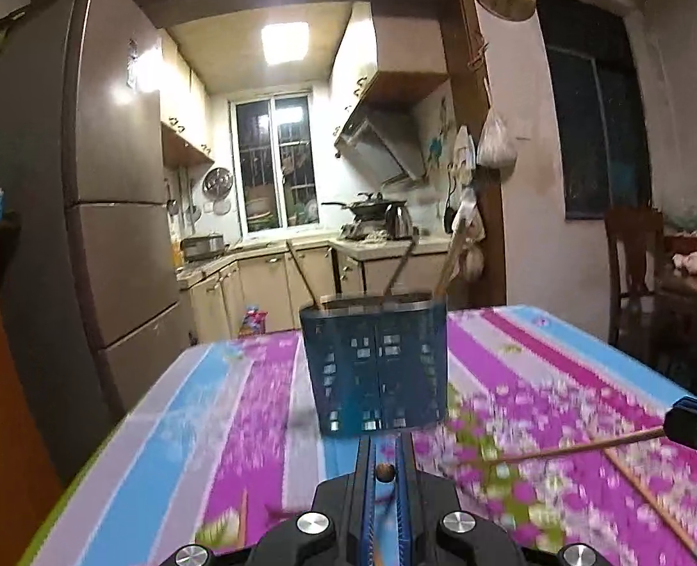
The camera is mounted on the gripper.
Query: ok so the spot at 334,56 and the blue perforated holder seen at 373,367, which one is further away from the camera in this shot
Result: The spot at 334,56.
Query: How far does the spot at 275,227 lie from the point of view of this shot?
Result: 3.70 m.
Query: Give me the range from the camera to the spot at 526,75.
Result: 1.51 m.
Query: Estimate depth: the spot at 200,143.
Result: 2.85 m.
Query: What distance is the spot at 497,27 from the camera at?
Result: 1.45 m.
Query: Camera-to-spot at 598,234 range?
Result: 1.69 m.
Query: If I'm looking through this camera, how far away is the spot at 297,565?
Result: 0.06 m.
